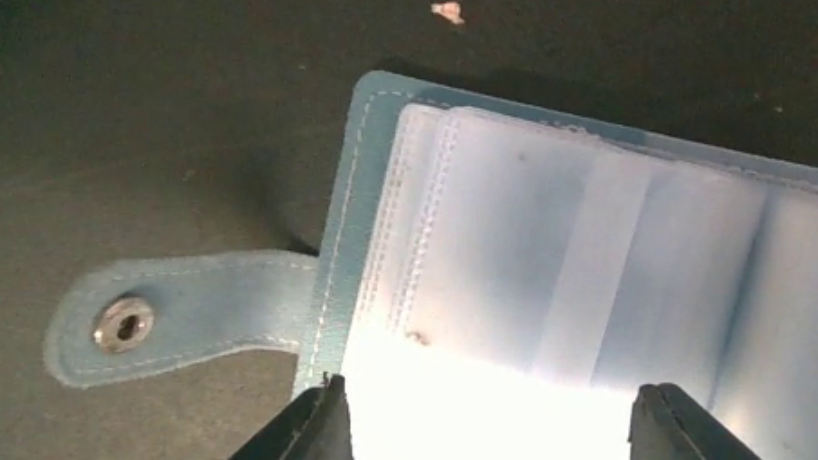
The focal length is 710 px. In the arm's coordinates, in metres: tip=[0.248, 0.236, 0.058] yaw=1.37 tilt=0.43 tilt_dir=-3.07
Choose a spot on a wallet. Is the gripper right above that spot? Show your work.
Wallet: at (533, 264)
Where the gripper would land: (513, 351)
Offset right in the image ≈ 0.004 m
Offset up in the image ≈ 0.016 m
Image right, in the arm's axes = (cos(yaw), sin(yaw)) = (cos(1.37), sin(1.37)) = (0.199, 0.980)
Image up, in the arm's axes = (-sin(yaw), cos(yaw)) = (-0.980, 0.199)
Move = offset right × image right + offset up × image up = 0.004 × (0.199, 0.980) + 0.016 × (-0.980, 0.199) = (-0.015, 0.007) m
New position = tip + move = (0.248, 0.236) + (-0.015, 0.007) = (0.233, 0.243) m
Distance to move = √((-0.015)² + 0.007²) = 0.017 m
Lined up (within 0.02 m)? 0.017 < 0.02, so yes
